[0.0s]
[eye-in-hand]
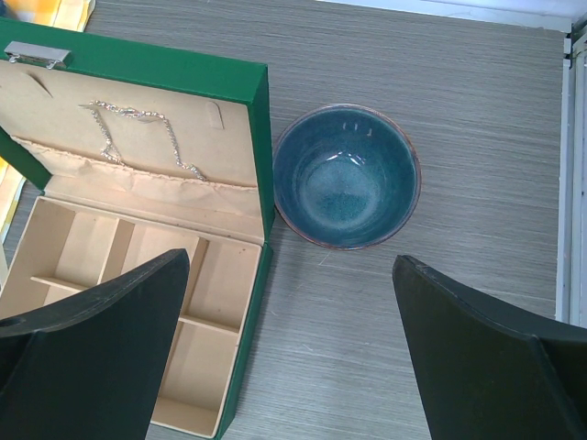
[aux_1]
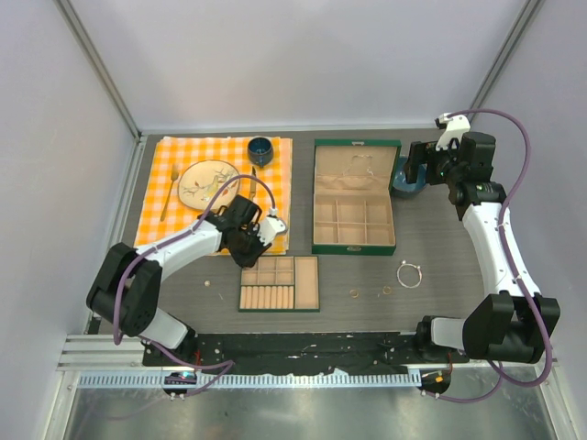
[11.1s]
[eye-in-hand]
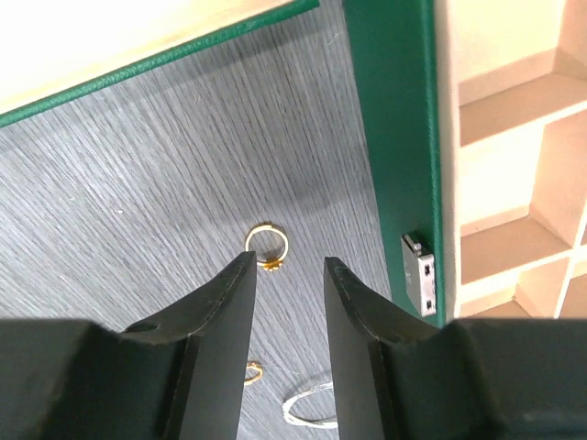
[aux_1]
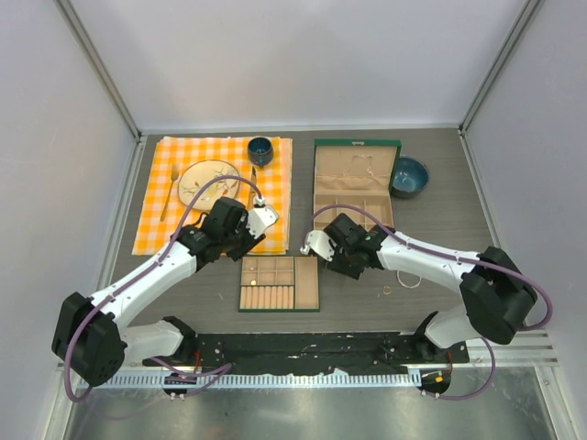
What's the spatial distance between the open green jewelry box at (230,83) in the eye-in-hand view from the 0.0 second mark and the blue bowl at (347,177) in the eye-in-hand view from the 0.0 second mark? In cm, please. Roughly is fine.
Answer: around 22 cm
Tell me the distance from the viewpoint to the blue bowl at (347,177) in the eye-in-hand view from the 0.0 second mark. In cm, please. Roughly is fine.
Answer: around 38 cm
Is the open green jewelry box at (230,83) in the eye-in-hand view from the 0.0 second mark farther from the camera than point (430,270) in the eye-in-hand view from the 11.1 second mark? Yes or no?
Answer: yes
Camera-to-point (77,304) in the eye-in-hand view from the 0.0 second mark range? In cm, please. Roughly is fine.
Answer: around 9 cm
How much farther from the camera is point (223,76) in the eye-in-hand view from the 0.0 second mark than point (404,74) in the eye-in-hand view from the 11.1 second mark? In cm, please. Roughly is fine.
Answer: 8 cm
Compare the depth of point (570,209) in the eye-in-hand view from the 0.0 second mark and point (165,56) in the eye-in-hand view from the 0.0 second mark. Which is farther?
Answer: point (570,209) in the eye-in-hand view from the 0.0 second mark
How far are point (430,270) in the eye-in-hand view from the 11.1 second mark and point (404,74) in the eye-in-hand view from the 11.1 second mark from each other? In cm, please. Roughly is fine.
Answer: around 7 cm
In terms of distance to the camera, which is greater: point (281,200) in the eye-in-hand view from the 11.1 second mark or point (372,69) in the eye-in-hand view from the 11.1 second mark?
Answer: point (281,200) in the eye-in-hand view from the 11.1 second mark
